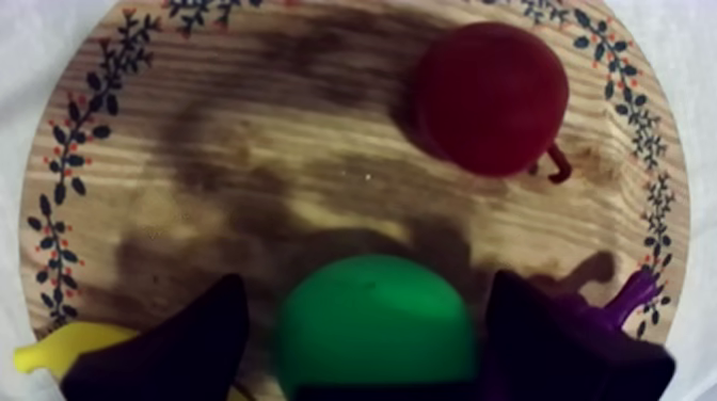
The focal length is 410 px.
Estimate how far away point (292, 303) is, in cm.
12.2
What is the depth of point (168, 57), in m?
0.131
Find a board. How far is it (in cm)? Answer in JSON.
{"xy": [268, 139], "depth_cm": 14.6}
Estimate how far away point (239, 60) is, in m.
0.136
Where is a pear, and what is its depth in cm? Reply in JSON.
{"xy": [373, 330], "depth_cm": 10.8}
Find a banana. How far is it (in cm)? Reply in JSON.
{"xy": [65, 346], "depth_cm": 12.7}
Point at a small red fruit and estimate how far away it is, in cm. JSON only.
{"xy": [492, 95], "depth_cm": 10.8}
